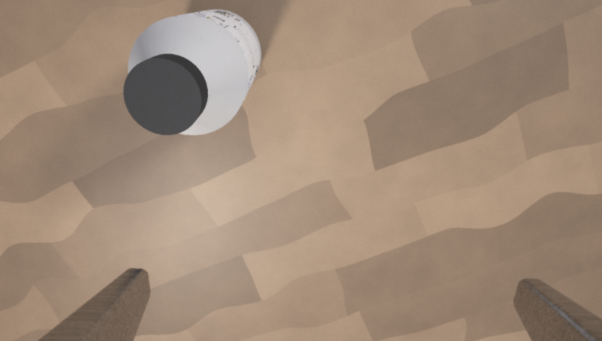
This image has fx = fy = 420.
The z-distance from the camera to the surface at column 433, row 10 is 10.6 inches.
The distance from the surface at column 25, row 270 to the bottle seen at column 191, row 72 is 11.5 inches.
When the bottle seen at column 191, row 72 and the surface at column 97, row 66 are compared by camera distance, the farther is the surface at column 97, row 66.
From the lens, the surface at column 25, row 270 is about 13.6 inches away.
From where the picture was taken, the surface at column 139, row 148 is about 12.0 inches away.
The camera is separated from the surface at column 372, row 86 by 11.3 inches.
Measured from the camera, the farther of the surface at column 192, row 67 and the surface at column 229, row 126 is the surface at column 229, row 126.
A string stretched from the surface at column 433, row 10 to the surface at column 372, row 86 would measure 2.4 inches.
